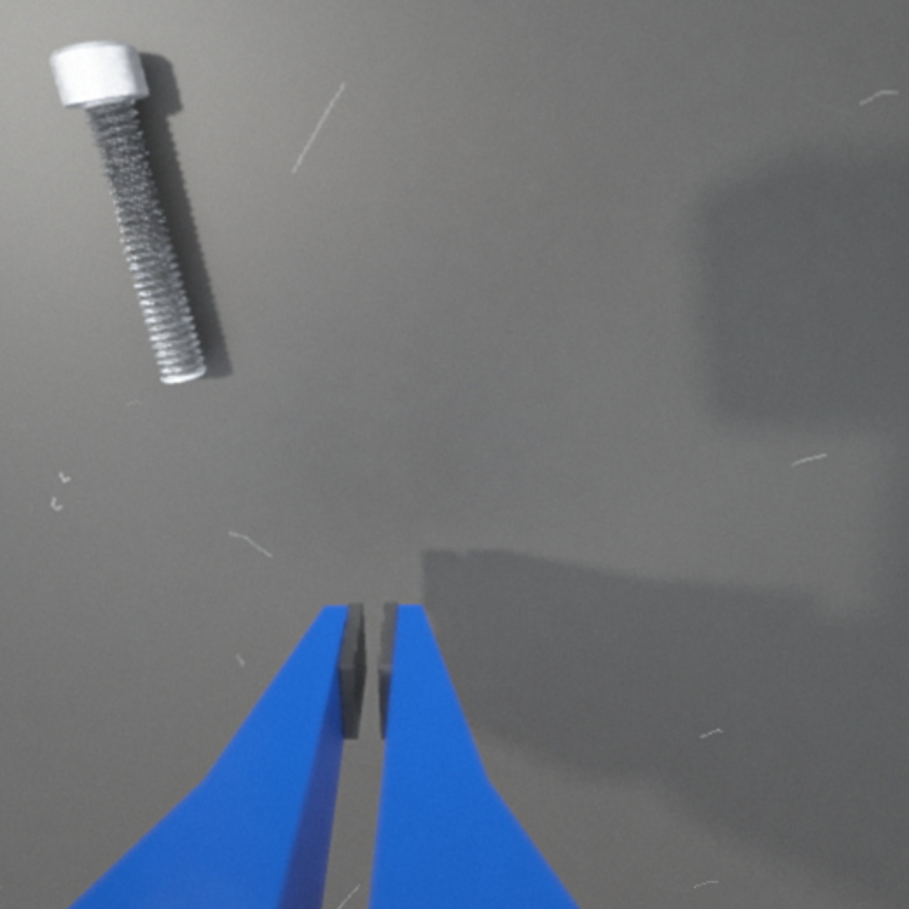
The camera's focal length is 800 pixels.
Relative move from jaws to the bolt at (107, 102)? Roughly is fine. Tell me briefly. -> I'd say 39 millimeters left, 78 millimeters up and 20 millimeters forward.
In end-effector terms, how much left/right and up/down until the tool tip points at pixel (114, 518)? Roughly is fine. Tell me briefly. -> I'd say 52 millimeters left and 6 millimeters up.
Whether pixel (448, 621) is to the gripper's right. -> Yes
